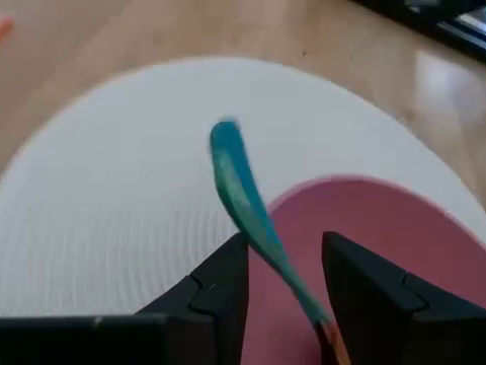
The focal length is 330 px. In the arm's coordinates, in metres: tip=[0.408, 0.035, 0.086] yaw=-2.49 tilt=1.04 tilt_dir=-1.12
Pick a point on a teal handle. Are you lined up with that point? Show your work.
Teal handle: pixel (242, 204)
Going straight down, the gripper lands at: (220, 315)
Offset right in the image ≈ -0.018 m (measured in the arm's xy plane; from this camera angle, the point appears right of the landing spot)
Offset up in the image ≈ 0.005 m
Image right, in the arm's axes = (cos(yaw), sin(yaw)) = (cos(-2.49), sin(-2.49)) = (-0.795, -0.606)
Image up, in the arm's axes = (-sin(yaw), cos(yaw)) = (0.606, -0.795)
Move = offset right · image right + offset up · image up = -0.018 · (-0.795, -0.606) + 0.005 · (0.606, -0.795) = (0.017, 0.007) m
Target = tip + move = (0.408, 0.035) + (0.017, 0.007) = (0.425, 0.042) m
Distance to move = √(0.017² + 0.007²) = 0.018 m
Lined up (within 0.02 m)? 0.018 < 0.02, so yes
